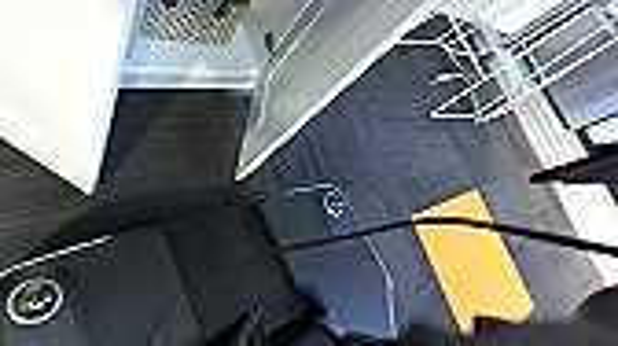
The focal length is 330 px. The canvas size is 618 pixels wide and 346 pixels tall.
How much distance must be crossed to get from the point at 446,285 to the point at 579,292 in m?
1.214

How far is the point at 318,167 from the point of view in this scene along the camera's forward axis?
1.167m

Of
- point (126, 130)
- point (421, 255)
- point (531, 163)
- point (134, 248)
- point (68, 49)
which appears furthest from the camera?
point (531, 163)

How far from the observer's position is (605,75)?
113.11 inches

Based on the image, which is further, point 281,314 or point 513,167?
point 513,167

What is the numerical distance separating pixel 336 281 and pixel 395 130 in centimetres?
101.3

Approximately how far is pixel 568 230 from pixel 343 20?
7.832 ft

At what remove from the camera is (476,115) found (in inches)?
81.08

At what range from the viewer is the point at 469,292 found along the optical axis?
4.431ft

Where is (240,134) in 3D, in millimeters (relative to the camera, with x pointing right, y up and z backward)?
(-198, 149, -1032)

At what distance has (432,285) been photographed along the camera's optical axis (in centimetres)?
126.2

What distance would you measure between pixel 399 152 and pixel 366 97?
0.945ft

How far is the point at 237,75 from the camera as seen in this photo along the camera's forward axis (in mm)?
1023

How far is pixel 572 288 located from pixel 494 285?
2.631ft

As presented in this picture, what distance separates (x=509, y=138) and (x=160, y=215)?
230.9 cm

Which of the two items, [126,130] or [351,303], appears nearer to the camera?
[351,303]

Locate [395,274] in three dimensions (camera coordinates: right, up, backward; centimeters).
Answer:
(32.3, -32.7, -117.2)

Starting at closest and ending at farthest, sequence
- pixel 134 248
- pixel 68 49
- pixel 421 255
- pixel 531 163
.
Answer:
pixel 68 49 → pixel 134 248 → pixel 421 255 → pixel 531 163

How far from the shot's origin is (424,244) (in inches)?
51.69

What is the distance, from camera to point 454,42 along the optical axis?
2309mm

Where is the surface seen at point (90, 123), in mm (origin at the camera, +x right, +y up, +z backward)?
(-311, 86, -477)

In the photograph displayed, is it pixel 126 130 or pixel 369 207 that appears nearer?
pixel 126 130

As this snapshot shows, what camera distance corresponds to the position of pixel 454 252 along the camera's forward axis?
1.393 m
